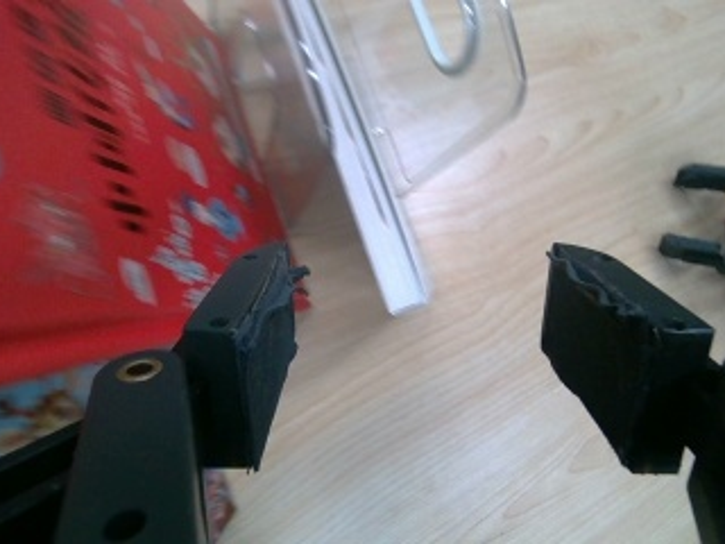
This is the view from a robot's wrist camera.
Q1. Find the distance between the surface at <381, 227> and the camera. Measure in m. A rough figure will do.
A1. Approximately 0.19 metres.

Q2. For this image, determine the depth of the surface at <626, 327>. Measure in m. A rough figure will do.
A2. Approximately 0.07 metres.

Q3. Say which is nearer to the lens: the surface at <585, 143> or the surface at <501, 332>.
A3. The surface at <501, 332>.

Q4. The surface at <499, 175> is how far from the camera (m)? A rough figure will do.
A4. Approximately 0.36 metres.

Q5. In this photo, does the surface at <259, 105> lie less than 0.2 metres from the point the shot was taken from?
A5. No.

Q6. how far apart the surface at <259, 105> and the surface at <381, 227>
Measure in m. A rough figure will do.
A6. Approximately 0.17 metres.

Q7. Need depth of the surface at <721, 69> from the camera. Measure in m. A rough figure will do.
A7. Approximately 0.46 metres.

